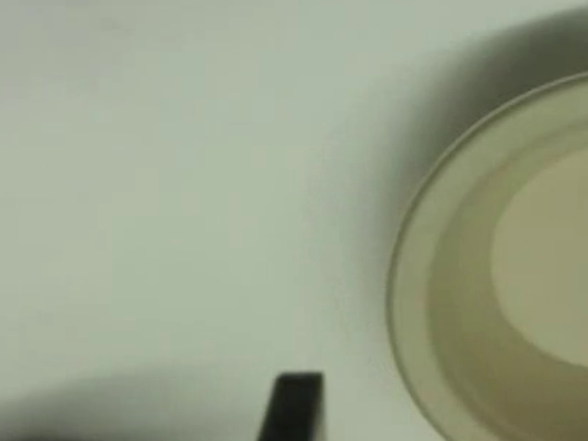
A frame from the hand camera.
Less than 20 cm between the lens and point (x=95, y=412)?
=> No.
How far from the camera would you say point (x=44, y=235) is?
=> 38.9 cm.
Please identify which of point (x=542, y=95) and point (x=175, y=8) is nearest the camera.
=> Point (x=542, y=95).
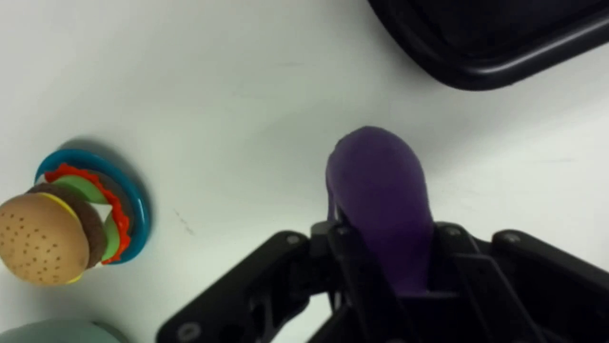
Less than 10 cm between the lens and point (x=233, y=187)?
=> No.
How far from the camera would you say point (x=362, y=161) is?
=> 14.3 cm.
Please identify which of point (x=337, y=226) and point (x=556, y=173) is nearest the camera.
=> Point (x=337, y=226).
